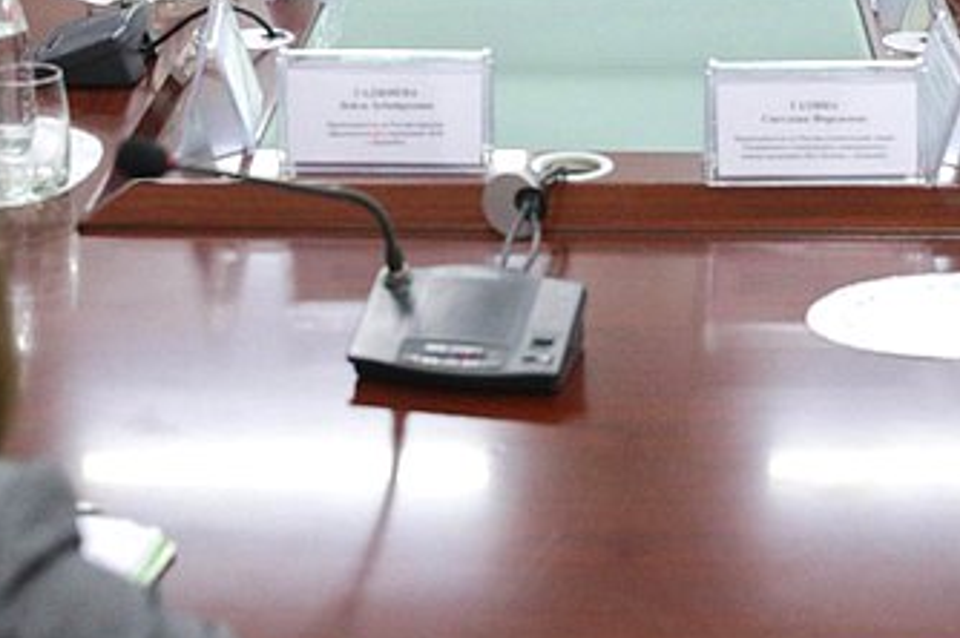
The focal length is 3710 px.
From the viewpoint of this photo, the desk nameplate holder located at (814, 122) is 3.7m away.
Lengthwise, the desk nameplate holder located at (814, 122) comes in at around 0.2m.
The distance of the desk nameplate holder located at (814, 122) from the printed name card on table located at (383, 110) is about 0.4m.
